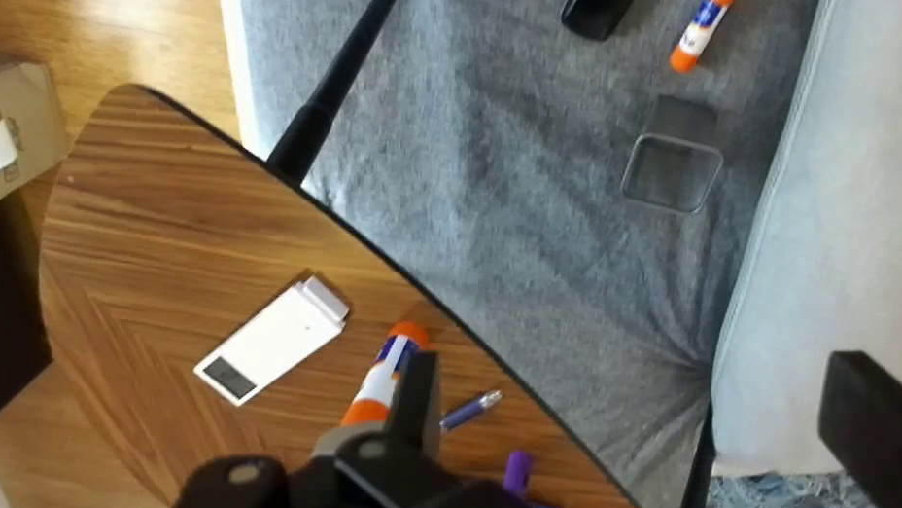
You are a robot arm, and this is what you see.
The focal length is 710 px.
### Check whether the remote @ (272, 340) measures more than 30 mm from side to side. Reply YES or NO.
YES.

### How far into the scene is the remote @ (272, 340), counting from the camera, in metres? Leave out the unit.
0.498

